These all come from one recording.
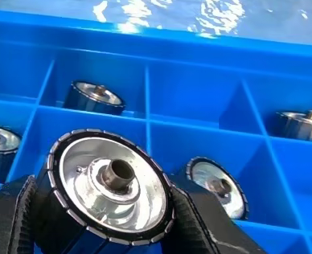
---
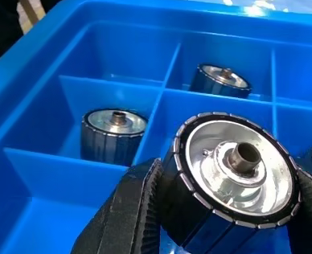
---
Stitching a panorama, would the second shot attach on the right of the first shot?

no

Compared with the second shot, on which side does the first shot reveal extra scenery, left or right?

right

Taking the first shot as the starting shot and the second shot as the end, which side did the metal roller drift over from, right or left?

left

